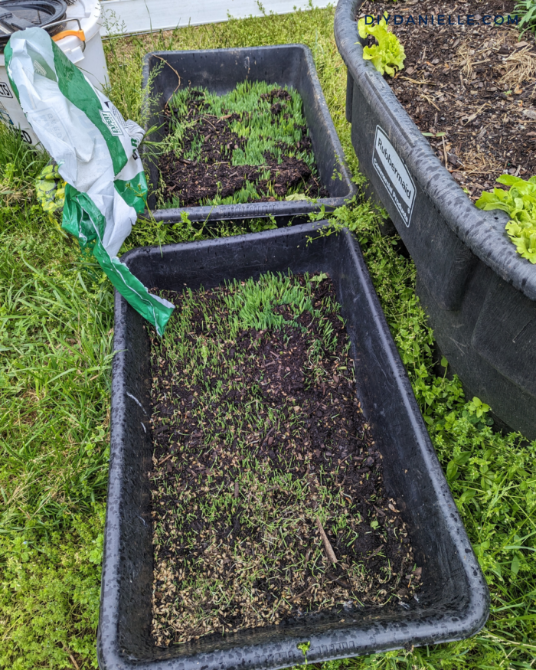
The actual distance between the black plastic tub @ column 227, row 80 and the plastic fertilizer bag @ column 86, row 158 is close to ninety-nine centimetres.
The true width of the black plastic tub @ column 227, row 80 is sixty-eight centimetres.
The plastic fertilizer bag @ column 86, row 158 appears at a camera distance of one hundred eighteen centimetres.
